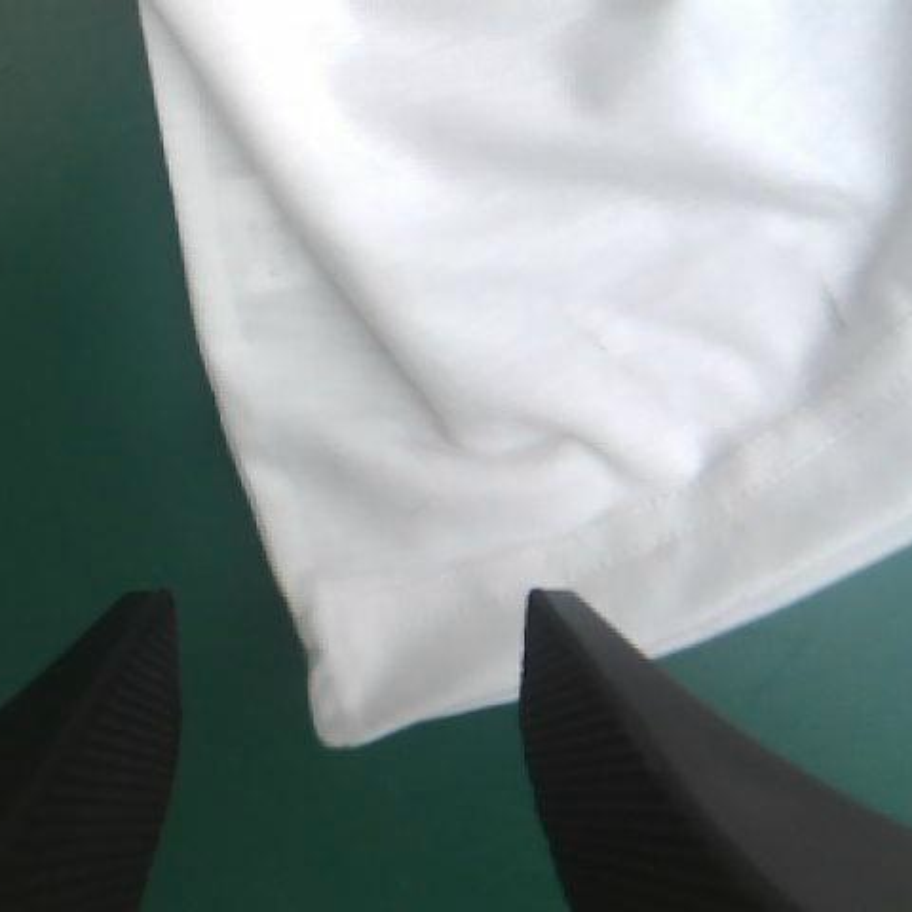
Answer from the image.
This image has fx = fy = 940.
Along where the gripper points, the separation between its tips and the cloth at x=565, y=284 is 56 mm.
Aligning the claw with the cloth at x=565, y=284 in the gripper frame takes 38 mm to the right and 37 mm up.
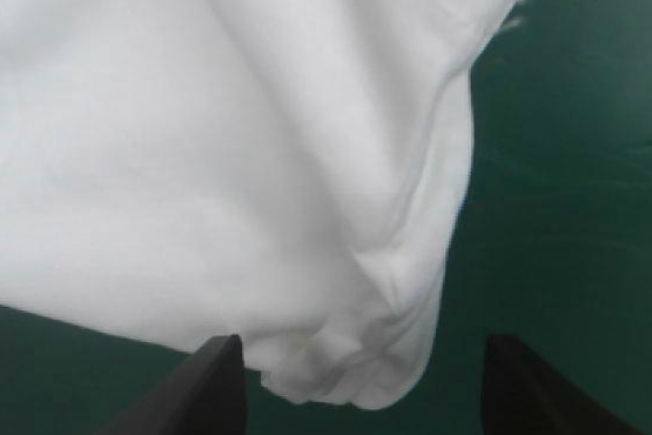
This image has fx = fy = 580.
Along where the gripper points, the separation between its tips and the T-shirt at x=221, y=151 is 40 mm.
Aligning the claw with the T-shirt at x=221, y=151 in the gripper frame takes 35 mm to the left and 39 mm up.
